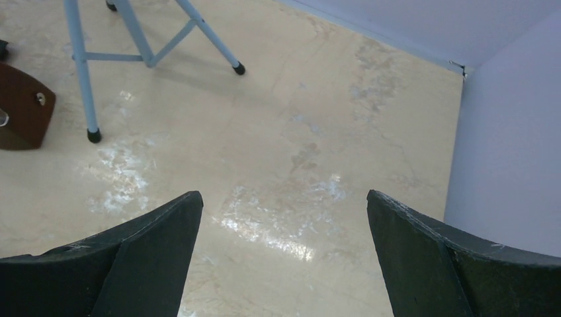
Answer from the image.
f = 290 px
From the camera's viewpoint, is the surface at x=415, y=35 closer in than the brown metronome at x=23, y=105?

No.

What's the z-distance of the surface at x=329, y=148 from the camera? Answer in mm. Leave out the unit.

543

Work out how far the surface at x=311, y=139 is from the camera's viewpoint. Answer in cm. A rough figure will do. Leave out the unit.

54

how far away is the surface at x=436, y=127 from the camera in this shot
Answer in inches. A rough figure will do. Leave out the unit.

23

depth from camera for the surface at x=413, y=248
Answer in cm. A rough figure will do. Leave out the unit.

10

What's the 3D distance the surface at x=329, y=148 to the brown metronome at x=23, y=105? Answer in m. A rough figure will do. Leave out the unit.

0.49

